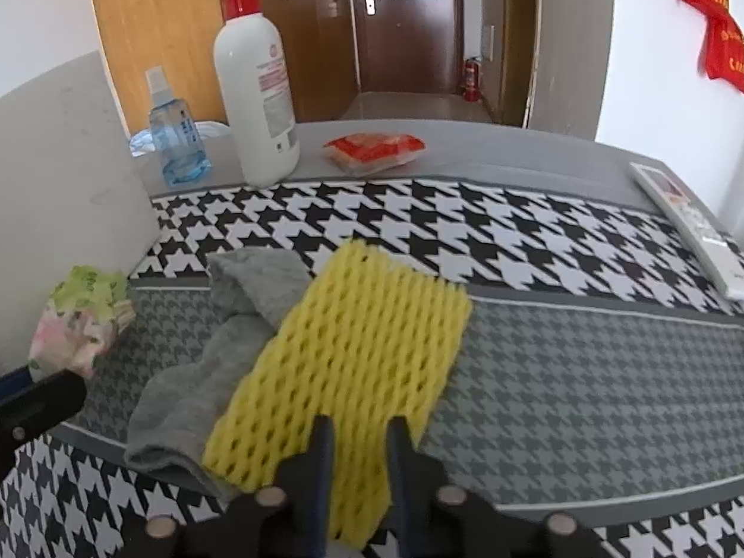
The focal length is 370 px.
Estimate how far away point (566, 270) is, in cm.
19.1
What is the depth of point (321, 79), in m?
1.982
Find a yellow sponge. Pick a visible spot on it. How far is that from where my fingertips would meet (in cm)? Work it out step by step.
Where the fingertips would meet: pixel (362, 434), depth ≈ 12.9 cm
Yellow sponge: pixel (366, 351), depth ≈ 13.9 cm
Forward = object depth - fingertip depth = 13.9 - 12.9 = 1.0 cm
Right of the fingertips ≈ 0.2 cm
Down from the fingertips ≈ -3.0 cm
Straight-line distance = √(forward² + right² + down²) = √(1.0² + 0.2² + (-3.0)²) = 3.2 cm
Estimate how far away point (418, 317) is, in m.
0.149
